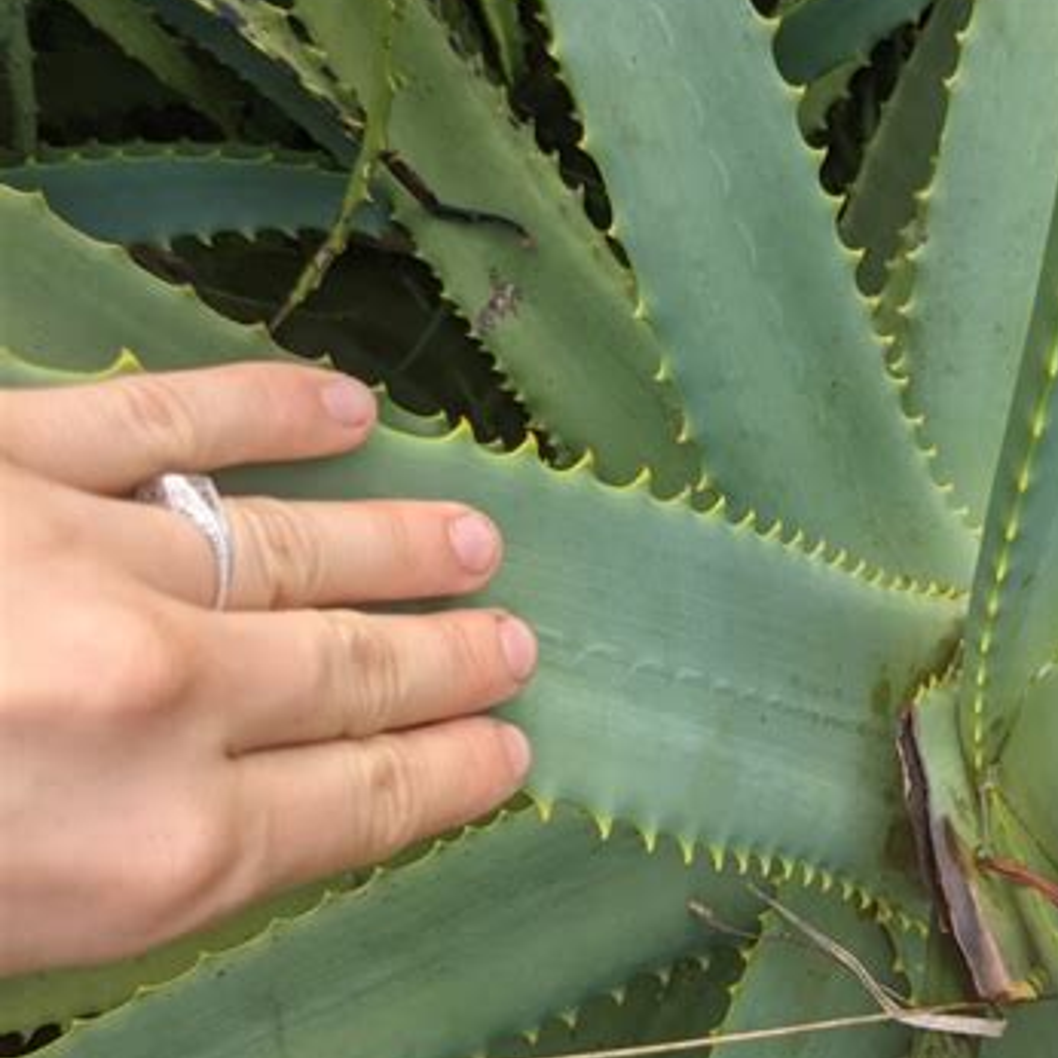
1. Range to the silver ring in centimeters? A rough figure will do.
40 centimetres
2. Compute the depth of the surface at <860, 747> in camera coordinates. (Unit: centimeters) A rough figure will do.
46 centimetres
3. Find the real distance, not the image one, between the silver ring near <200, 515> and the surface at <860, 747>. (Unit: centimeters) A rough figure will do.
12 centimetres
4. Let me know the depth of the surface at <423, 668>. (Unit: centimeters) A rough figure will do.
41 centimetres
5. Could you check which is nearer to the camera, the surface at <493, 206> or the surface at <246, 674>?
the surface at <246, 674>
